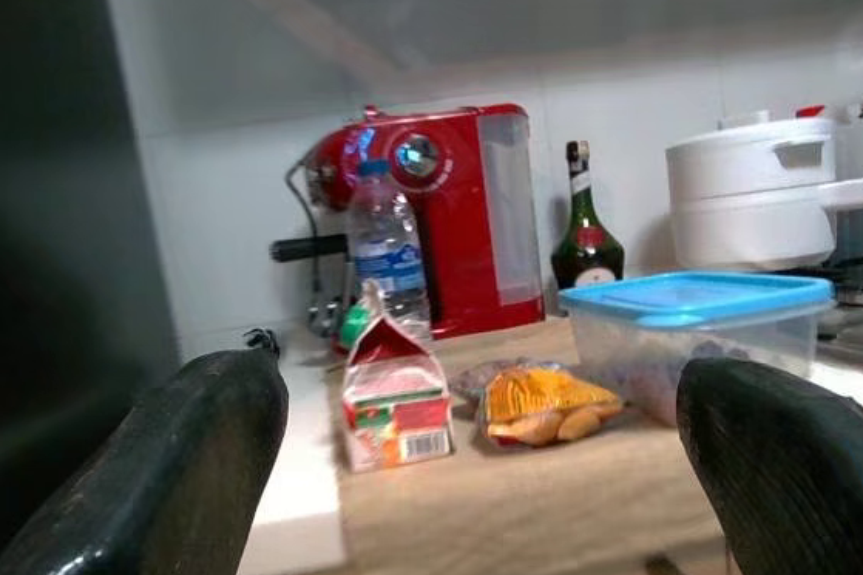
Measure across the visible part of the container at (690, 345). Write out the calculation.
Real span: about 15.6 cm
Opposite edges: (581, 363), (816, 325)
Apparent span = sqrt((816 - 581)^2 + (363 - 325)^2) = 238 px
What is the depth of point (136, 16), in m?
0.829
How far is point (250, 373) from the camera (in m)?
0.089
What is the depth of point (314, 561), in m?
0.355
